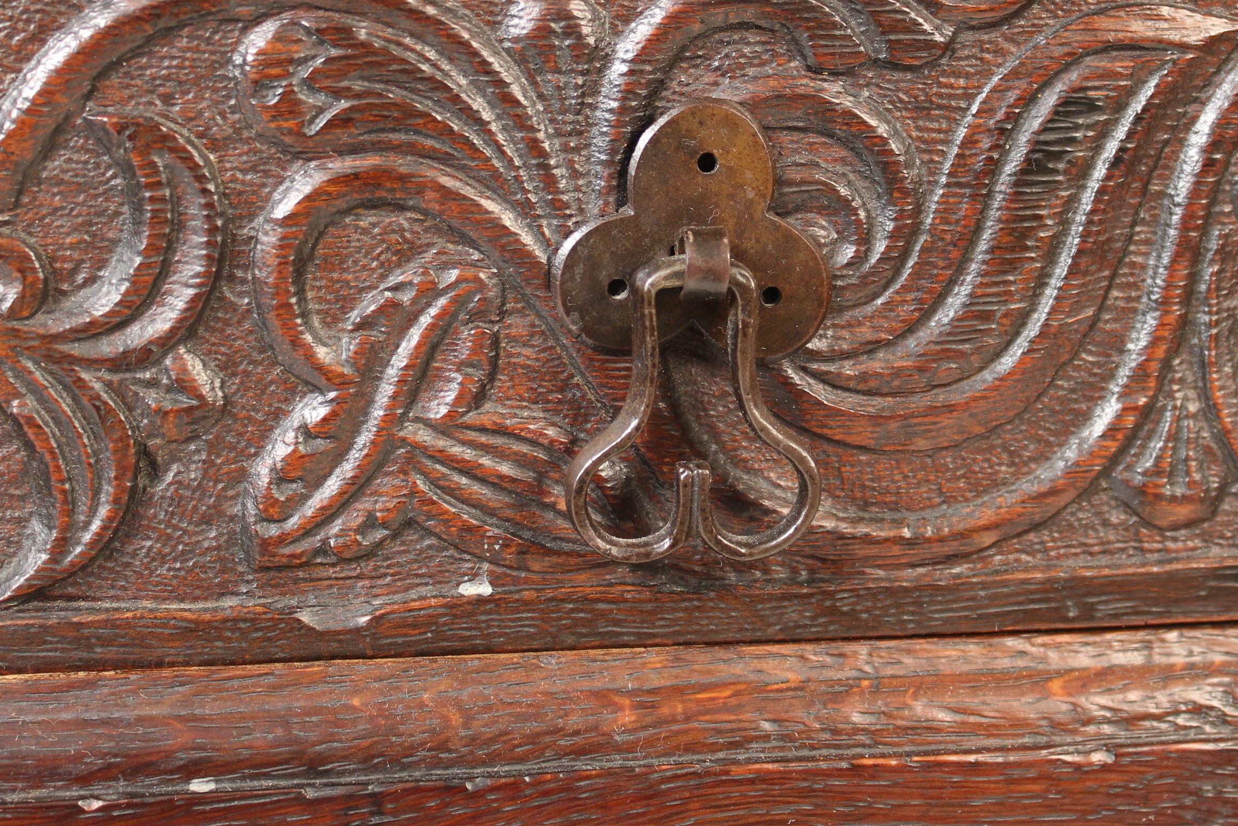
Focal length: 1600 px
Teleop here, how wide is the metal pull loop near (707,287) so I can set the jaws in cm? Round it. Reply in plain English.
About 5 cm.
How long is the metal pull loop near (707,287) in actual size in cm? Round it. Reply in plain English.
Estimated 8 cm.
